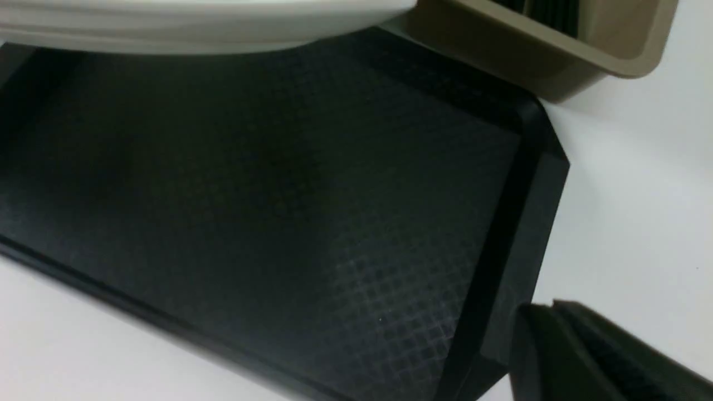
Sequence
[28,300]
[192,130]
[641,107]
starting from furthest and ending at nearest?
1. [641,107]
2. [192,130]
3. [28,300]

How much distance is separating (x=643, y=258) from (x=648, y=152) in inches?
4.06

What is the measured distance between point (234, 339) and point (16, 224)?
172 millimetres

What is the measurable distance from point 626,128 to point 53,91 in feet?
1.580

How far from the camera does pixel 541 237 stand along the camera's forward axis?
0.366 metres

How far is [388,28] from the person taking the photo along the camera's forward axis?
457mm

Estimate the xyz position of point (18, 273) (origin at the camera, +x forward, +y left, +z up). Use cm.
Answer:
(34.0, 23.4, -4.3)

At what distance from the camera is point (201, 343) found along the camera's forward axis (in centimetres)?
33.7

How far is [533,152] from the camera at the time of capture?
1.391 ft

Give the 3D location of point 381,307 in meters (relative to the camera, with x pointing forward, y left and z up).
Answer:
(0.361, -0.010, -0.070)

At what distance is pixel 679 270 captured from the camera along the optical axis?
409 mm

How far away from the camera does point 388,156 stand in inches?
16.20

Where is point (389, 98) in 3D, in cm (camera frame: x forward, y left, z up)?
(43.3, -1.9, 9.5)

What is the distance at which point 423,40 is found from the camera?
464mm

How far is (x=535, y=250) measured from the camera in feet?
1.186

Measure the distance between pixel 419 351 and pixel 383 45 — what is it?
0.870ft

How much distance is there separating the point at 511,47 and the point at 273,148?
0.211 m

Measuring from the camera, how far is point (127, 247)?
35.6cm

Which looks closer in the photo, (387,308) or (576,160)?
(387,308)

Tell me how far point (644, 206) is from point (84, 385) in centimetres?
44.1

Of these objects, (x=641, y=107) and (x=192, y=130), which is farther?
(x=641, y=107)

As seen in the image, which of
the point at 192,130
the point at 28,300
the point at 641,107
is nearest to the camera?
the point at 28,300
